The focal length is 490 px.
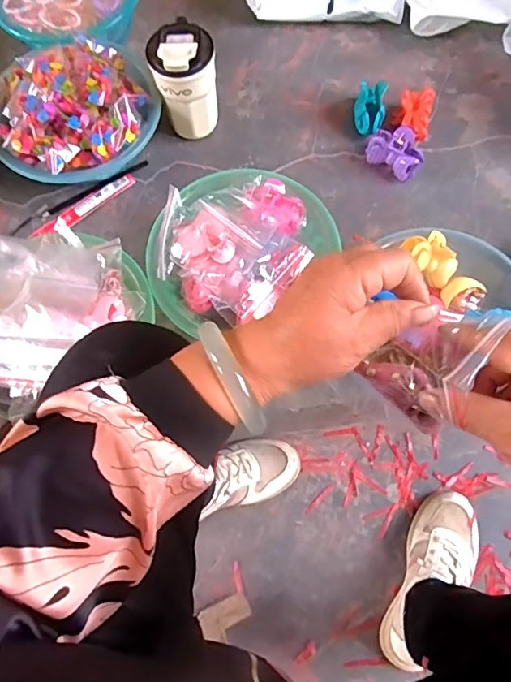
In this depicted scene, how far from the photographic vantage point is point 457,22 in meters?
0.771

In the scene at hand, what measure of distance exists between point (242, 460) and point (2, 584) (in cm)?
48.6

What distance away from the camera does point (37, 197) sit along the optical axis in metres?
0.715

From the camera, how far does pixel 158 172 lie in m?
0.725

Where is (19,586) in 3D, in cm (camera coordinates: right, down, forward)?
(-11.9, 12.4, 24.5)

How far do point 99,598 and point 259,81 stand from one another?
0.754 metres

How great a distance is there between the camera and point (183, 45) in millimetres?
618

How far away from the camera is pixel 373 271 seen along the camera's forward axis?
0.892ft

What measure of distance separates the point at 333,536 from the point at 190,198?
53.7cm

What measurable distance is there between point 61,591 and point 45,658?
0.100 ft

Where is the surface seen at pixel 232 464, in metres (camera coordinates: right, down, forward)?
(-0.034, 0.180, 0.707)

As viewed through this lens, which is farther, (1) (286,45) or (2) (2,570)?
(1) (286,45)

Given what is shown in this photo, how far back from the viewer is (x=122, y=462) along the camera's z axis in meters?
0.267

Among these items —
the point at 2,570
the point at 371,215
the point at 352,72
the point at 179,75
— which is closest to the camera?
the point at 2,570

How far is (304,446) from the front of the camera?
78.2 centimetres

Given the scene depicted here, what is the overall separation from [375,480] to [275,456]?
17.1 cm

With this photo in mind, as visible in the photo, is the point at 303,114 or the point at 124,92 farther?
the point at 303,114

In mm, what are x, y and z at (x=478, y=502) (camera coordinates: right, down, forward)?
(341, 246, 742)

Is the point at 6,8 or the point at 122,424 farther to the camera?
the point at 6,8

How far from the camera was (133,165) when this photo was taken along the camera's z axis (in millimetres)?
717

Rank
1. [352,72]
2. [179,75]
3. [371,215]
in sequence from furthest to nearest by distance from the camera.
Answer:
1. [352,72]
2. [371,215]
3. [179,75]

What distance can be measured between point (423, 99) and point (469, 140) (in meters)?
0.094

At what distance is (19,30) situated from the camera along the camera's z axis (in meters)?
0.738
